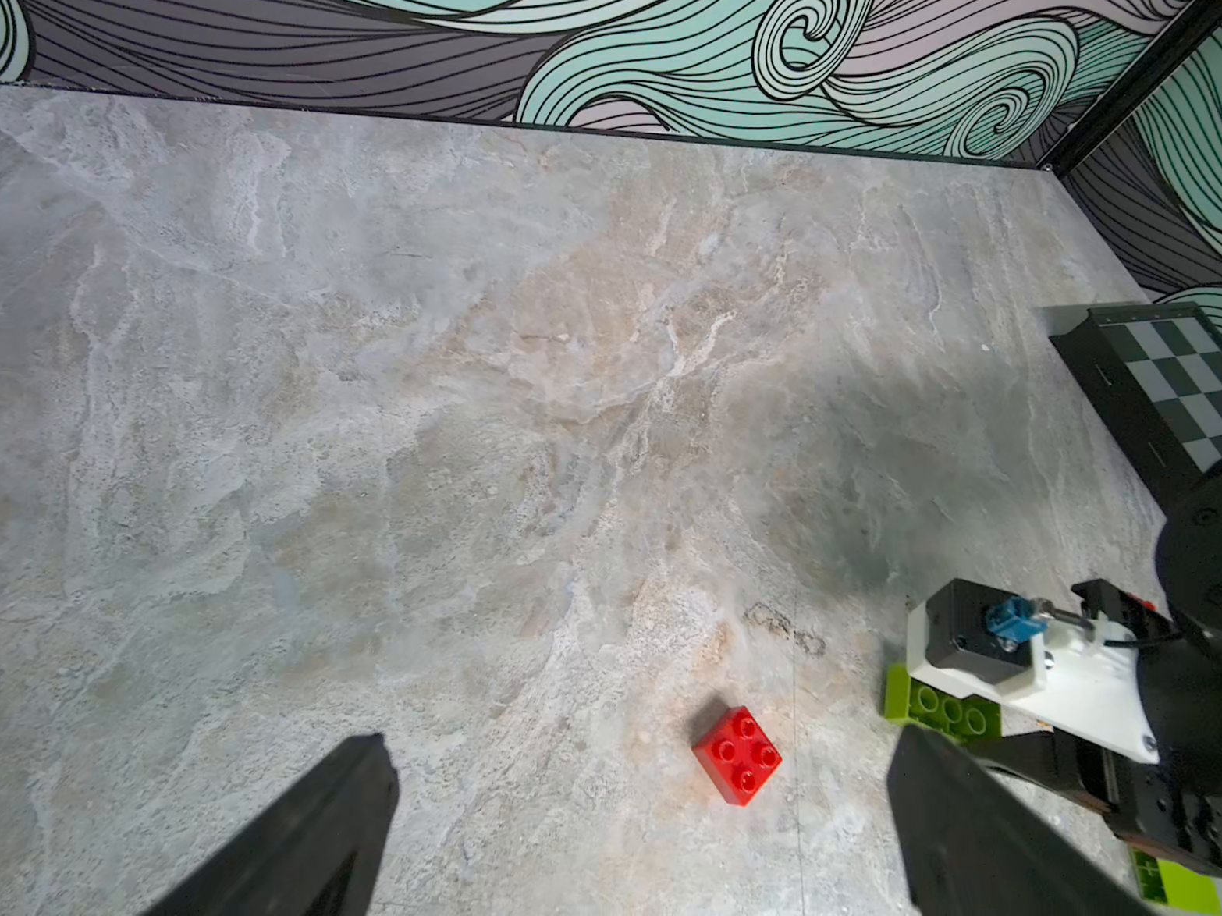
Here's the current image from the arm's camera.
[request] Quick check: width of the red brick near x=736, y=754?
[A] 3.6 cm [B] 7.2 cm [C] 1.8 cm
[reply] A
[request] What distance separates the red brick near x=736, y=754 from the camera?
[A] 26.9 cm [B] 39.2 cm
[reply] A
